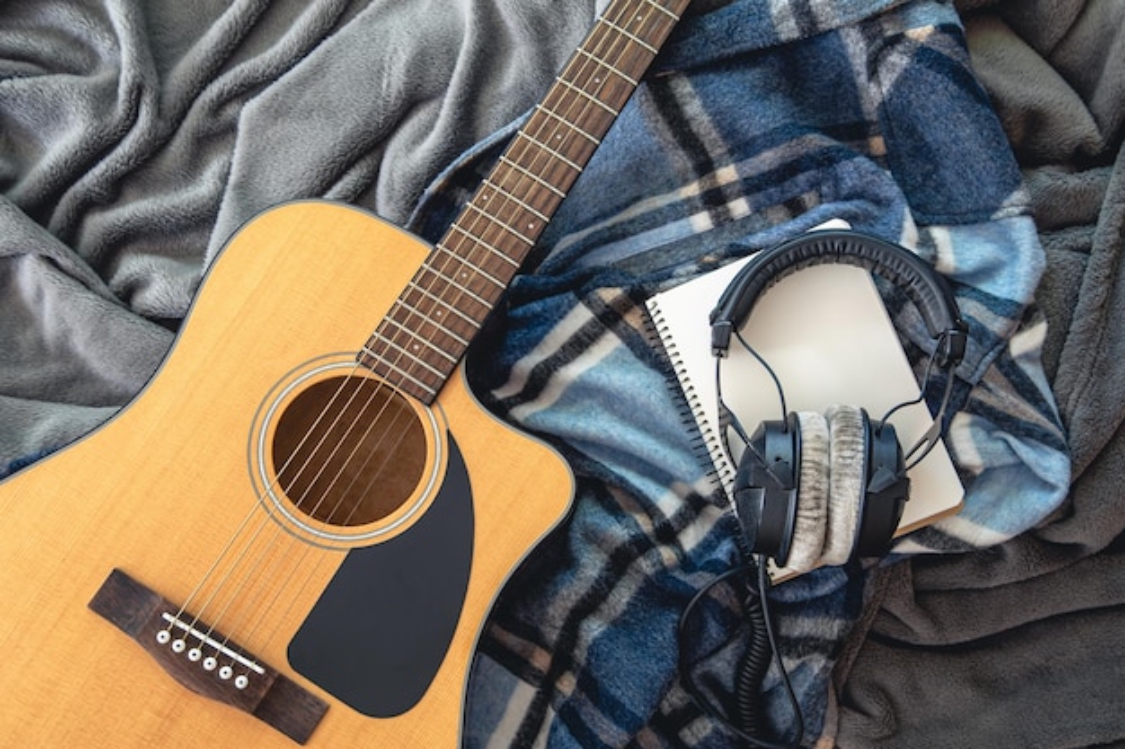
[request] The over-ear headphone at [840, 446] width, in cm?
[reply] Something like 14.0cm.
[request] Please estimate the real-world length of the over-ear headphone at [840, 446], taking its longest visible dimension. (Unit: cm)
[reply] I'd say 21.4cm.
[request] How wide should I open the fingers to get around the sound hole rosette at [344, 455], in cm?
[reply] 13.5cm or so.
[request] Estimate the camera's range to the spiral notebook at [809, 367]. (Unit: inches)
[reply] Looks like 43.2in.
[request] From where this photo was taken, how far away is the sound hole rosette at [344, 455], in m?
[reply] Somewhere near 1.099m.
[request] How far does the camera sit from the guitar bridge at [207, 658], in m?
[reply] That's 1.000m.
